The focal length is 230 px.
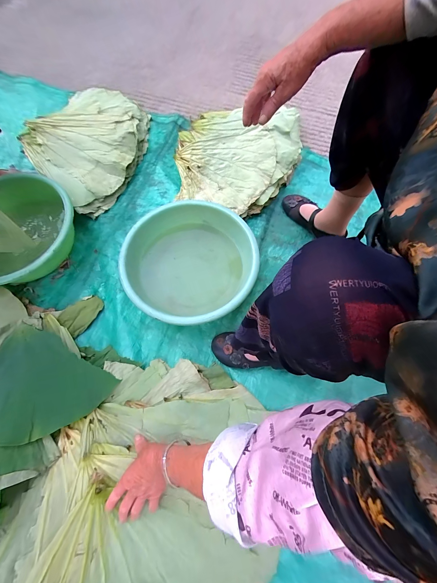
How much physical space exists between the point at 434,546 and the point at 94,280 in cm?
73.1

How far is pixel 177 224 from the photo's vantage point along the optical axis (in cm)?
69.5

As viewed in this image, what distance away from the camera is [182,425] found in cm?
49.1

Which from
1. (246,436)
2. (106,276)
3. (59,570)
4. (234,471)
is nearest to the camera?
(234,471)

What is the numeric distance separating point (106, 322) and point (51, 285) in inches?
8.01

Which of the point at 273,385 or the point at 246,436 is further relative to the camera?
the point at 273,385

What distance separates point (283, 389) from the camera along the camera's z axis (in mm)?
560

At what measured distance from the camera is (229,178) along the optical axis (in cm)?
74.5

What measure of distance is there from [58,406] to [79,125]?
88.4cm

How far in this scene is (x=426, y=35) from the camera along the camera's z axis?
308 mm

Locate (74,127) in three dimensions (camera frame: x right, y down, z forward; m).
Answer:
(-0.492, -0.560, 0.800)

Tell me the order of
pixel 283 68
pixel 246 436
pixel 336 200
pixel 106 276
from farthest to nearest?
pixel 106 276
pixel 336 200
pixel 283 68
pixel 246 436

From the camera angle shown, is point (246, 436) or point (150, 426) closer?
point (246, 436)

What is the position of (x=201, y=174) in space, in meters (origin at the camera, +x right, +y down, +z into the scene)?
(-0.056, -0.375, 0.753)

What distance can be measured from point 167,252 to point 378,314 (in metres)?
0.571

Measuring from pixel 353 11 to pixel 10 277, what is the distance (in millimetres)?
791

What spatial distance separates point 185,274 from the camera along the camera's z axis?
0.653 m

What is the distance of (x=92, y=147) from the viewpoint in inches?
30.70

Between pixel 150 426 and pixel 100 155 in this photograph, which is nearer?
pixel 150 426

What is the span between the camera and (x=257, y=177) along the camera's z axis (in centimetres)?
74.3

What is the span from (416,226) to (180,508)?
587 millimetres

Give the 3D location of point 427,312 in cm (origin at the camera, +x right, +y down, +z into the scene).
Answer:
(15.5, 1.6, 17.4)

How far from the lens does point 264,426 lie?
0.263 meters
